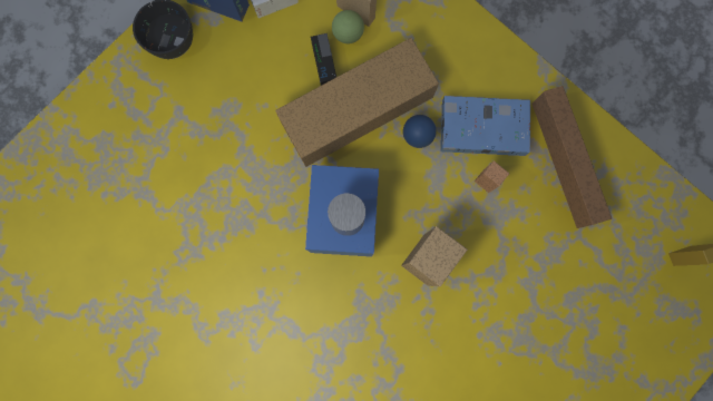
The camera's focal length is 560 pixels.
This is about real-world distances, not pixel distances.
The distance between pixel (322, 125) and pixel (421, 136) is 0.115 m.
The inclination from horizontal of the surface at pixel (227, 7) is 90°.
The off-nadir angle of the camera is 8°.
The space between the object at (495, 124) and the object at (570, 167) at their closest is 0.008 m.
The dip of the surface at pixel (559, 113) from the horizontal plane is 1°.
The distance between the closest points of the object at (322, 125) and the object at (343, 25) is 0.041 m.
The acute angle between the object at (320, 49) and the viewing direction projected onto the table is 13°.
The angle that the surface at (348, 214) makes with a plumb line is 90°.
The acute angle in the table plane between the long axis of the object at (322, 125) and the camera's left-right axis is 29°.
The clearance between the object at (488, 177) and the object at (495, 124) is 0.020 m.
